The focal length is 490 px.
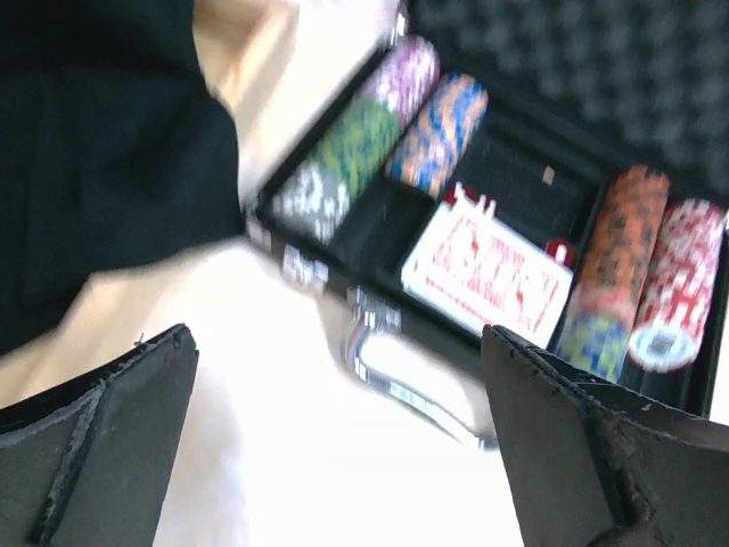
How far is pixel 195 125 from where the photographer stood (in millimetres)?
275

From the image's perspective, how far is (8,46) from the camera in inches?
10.81

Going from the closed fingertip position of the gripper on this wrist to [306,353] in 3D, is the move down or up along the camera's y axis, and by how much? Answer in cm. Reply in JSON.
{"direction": "down", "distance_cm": 2.8}

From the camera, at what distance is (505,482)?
28.8 centimetres

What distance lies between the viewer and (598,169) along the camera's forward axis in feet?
1.210

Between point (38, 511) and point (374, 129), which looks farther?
point (374, 129)

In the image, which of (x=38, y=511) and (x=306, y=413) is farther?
(x=306, y=413)

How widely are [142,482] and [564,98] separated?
1.216 ft

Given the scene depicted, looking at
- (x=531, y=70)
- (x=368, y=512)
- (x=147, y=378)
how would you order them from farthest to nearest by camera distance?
(x=531, y=70) > (x=368, y=512) > (x=147, y=378)

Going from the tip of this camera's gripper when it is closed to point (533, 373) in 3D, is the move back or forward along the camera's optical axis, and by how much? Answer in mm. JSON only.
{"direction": "back", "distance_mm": 38}

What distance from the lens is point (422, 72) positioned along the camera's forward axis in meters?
0.352

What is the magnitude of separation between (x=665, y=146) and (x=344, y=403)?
11.78 inches

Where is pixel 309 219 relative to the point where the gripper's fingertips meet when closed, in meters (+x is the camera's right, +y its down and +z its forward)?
(-0.023, -0.050, 0.129)

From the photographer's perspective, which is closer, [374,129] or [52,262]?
[52,262]

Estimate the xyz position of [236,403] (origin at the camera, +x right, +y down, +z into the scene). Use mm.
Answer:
(-72, 73, 270)

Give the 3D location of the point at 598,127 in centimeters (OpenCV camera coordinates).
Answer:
(17.1, -10.7, 36.9)

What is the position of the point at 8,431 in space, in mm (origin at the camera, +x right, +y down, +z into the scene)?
(-52, 23, 68)

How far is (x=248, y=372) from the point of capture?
0.279 metres

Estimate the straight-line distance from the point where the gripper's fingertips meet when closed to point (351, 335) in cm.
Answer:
15.6

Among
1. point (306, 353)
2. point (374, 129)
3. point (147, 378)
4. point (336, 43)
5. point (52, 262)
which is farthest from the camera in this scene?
point (336, 43)

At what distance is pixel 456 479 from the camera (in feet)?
0.925

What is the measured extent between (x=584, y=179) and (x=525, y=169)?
4.3cm

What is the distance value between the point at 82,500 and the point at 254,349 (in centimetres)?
20.6

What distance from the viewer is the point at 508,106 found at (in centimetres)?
36.7

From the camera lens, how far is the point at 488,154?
37.3 centimetres

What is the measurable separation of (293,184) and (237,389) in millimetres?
122

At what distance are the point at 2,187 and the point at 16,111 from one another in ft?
0.179
